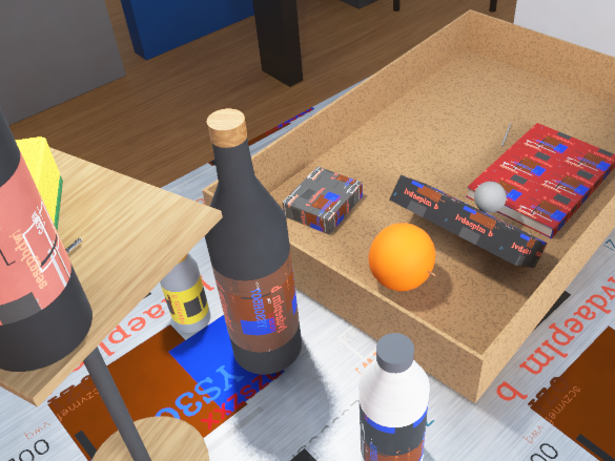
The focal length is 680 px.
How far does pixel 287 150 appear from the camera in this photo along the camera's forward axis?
0.928m

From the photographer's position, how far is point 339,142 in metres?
1.013

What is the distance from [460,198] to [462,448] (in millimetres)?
364

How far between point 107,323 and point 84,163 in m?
0.159

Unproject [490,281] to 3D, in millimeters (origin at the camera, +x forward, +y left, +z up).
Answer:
(796, -217, -61)

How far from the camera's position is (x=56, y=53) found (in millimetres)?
2239

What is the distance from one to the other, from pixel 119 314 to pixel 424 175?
617 mm

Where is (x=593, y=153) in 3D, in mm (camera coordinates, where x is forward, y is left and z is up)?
(927, -400, 108)

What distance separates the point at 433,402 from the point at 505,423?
0.074m

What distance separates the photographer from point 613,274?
79.4 centimetres

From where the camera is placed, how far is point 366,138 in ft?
3.337

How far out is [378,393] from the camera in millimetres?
549

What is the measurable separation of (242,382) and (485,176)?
0.427 m

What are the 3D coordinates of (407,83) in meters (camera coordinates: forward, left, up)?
(1.085, -0.160, 0.237)

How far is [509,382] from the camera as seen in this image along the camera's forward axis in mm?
699

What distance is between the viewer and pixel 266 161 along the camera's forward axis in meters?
0.904

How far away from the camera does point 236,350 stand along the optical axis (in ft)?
2.377

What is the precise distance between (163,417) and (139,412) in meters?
0.032
